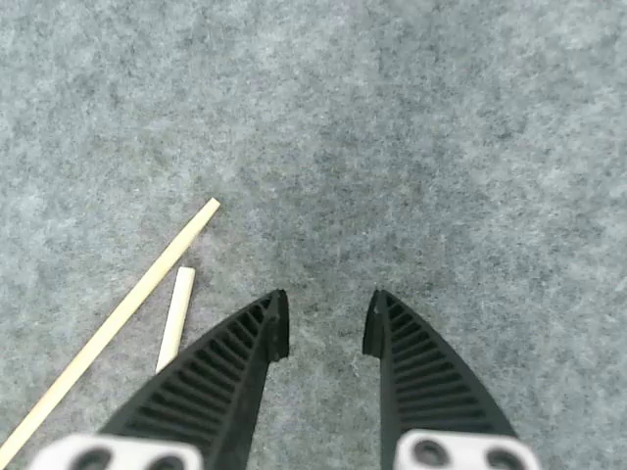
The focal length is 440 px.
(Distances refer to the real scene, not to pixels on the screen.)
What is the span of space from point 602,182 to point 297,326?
0.107 m

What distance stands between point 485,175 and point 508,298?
0.130 feet

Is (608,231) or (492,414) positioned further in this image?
(608,231)

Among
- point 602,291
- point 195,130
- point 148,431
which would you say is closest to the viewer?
point 148,431

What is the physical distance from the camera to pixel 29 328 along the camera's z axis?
0.164 m

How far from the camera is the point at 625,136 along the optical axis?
0.139 metres

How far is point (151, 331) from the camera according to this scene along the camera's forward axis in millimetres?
156

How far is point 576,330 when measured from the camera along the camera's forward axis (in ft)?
0.445

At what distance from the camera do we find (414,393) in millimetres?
92

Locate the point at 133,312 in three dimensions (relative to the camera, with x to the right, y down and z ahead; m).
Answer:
(-0.062, 0.030, 0.157)

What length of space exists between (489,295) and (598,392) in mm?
41

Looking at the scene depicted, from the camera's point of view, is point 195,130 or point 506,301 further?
point 195,130

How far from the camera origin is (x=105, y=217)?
6.43 inches

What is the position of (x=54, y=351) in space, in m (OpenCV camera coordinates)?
(-0.092, 0.044, 0.162)

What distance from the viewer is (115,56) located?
169mm

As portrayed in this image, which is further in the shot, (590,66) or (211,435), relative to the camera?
(590,66)

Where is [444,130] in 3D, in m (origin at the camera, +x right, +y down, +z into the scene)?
(0.045, -0.033, 0.148)

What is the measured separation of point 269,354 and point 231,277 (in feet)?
0.149

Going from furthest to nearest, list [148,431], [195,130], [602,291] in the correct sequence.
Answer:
[195,130] > [602,291] > [148,431]

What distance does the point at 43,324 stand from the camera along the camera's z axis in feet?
0.535

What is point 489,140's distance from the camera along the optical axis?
0.146 meters

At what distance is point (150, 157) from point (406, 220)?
0.094 m

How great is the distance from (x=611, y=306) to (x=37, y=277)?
19.4cm
